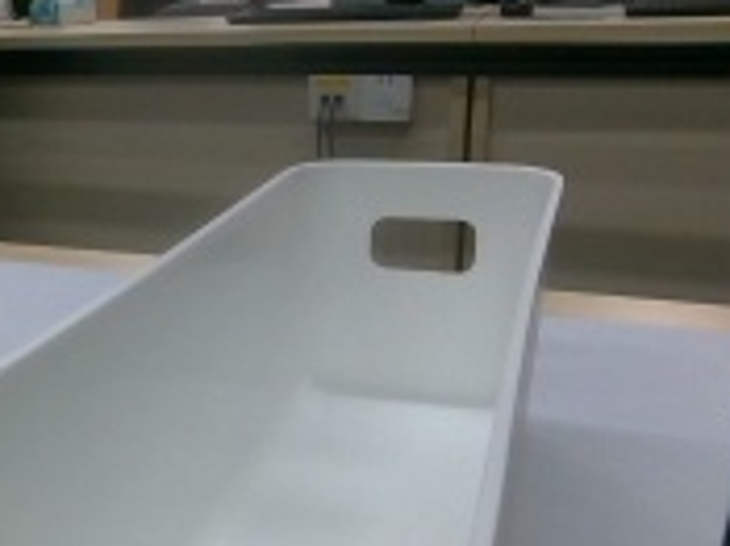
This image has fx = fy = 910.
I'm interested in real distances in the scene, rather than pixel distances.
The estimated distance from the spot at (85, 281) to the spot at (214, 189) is 118 cm.
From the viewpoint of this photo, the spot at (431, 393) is 37 cm away.
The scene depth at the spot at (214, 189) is 168 cm.
